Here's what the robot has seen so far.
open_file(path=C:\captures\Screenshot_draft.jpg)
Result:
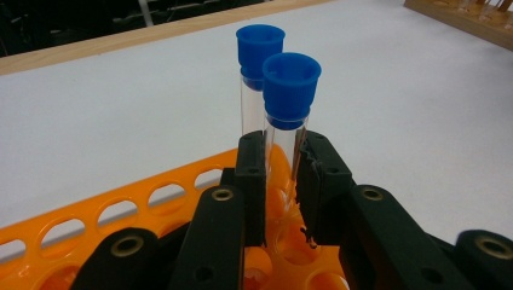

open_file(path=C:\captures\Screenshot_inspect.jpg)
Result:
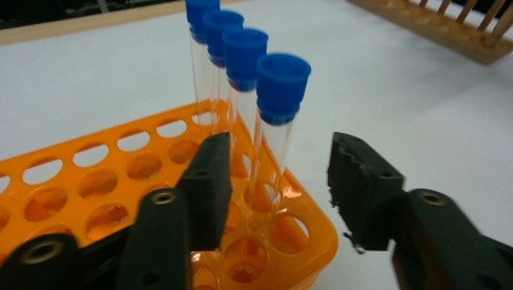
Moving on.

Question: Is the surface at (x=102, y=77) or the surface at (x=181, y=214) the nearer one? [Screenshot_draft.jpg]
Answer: the surface at (x=181, y=214)

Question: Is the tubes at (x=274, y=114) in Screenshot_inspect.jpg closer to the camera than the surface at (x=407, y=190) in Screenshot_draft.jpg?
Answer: yes

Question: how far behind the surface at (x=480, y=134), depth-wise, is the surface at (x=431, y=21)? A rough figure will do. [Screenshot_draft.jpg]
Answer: 0.15 metres

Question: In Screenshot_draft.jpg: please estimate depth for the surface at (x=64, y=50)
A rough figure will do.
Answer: 0.36 metres

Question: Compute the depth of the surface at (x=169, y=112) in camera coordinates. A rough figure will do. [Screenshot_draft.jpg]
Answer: 0.24 metres

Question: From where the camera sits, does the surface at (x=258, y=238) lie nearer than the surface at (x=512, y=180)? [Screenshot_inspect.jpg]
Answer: yes

